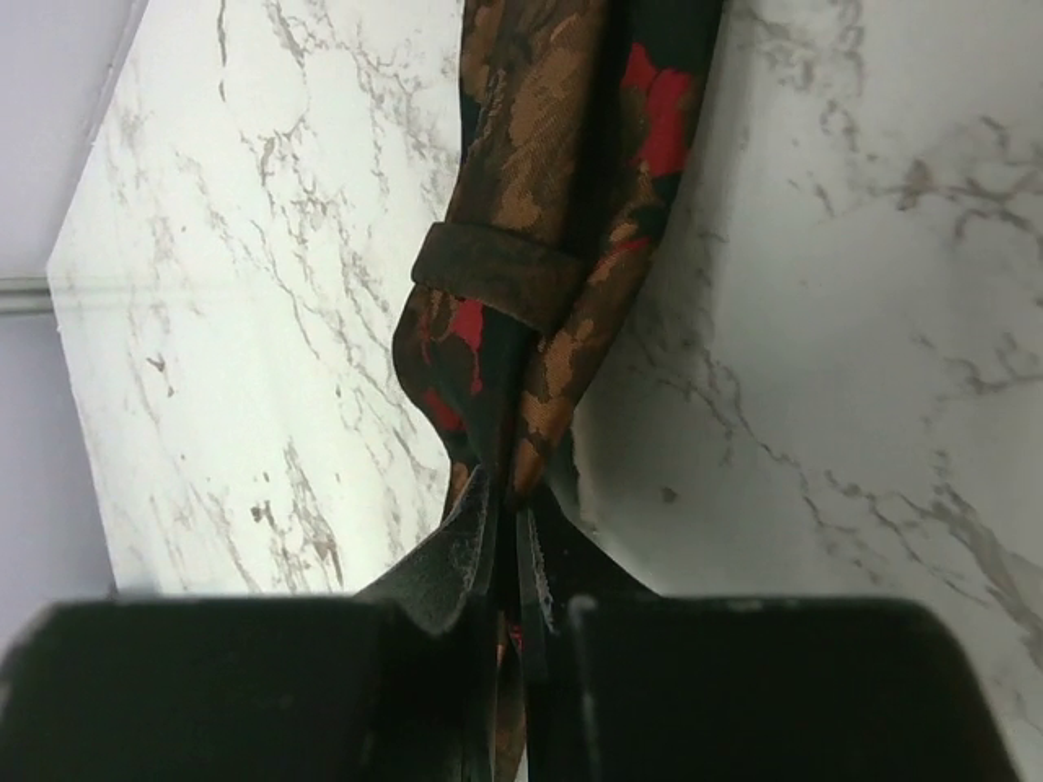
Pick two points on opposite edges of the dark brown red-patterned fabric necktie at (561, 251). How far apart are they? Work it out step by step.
Real size: about 4.5 cm
Opposite edges: (434, 225), (648, 270)
Size in the image = sqrt((648 - 434)^2 + (270 - 225)^2) = 219 px
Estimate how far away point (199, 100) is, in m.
0.273
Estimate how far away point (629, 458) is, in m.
0.138
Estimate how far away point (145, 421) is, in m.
0.413
